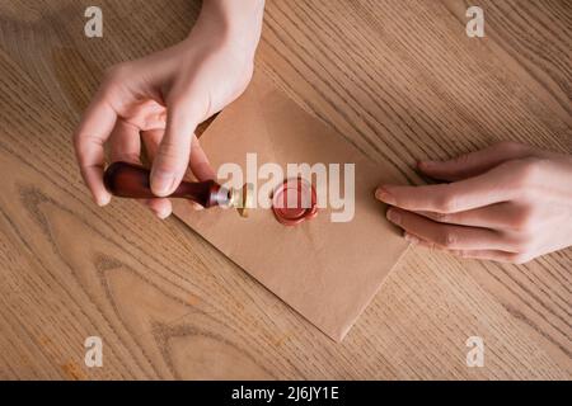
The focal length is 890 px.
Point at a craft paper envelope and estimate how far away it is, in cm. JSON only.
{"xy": [314, 244], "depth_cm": 57.4}
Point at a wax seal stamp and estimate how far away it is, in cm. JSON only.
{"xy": [186, 189], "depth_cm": 52.4}
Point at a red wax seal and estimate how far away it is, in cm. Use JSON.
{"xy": [294, 202], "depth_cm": 57.3}
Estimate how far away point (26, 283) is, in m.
0.574
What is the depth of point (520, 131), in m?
0.577
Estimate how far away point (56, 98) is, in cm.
58.0
